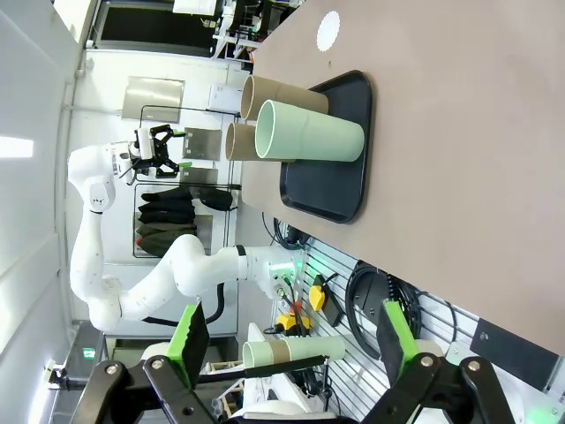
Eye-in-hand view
* **less depth (the mint cup near (308, 137) vs the tray near (330, 182)):** The mint cup
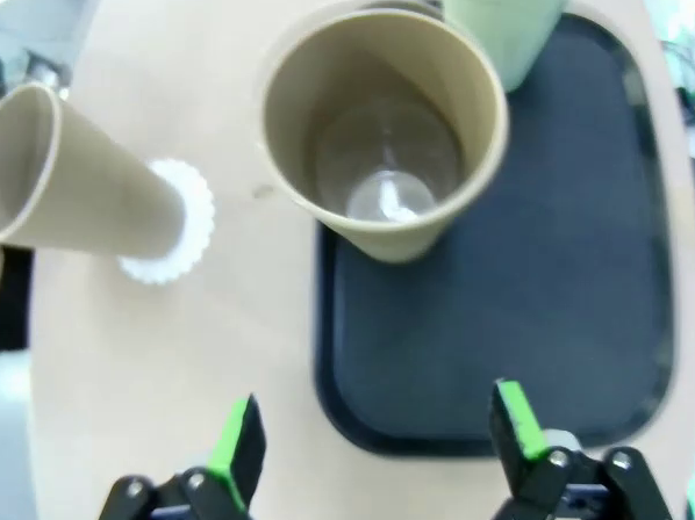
* **less depth (the spot at (23, 450) vs the coaster near (195, 224)):** The coaster near (195, 224)
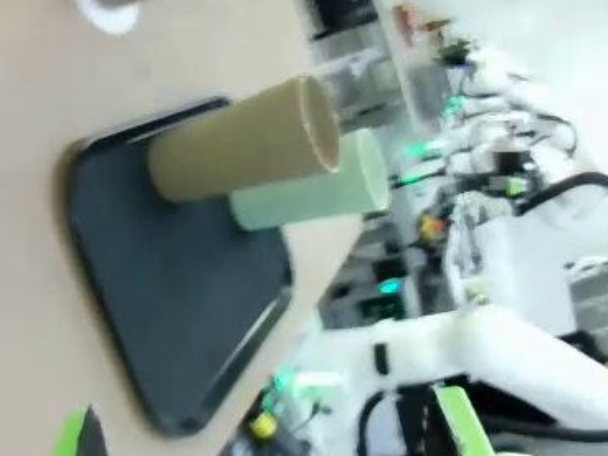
* **less depth (the white lacy paper coaster near (104, 10) vs the spot at (593, 408)):** The white lacy paper coaster near (104, 10)
